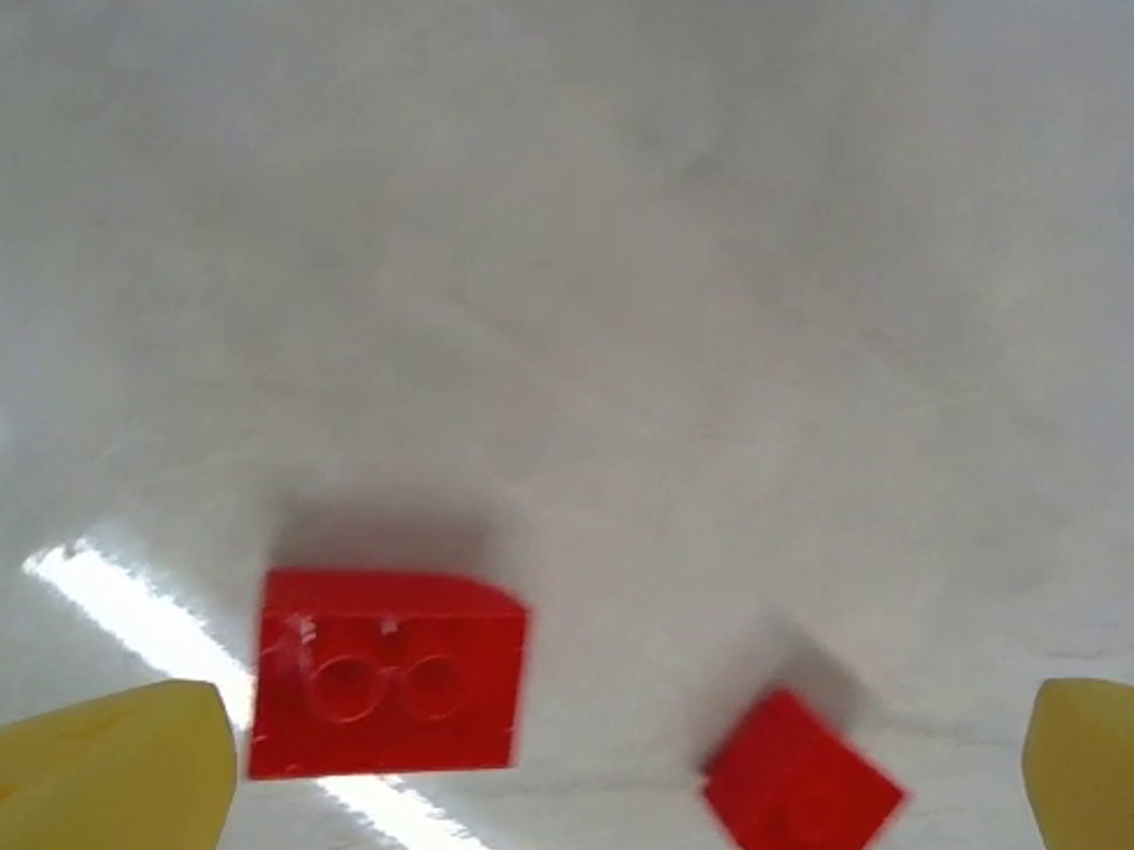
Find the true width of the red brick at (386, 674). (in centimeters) Something like 4.7cm.
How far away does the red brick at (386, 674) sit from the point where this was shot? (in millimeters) Estimated at 161mm.
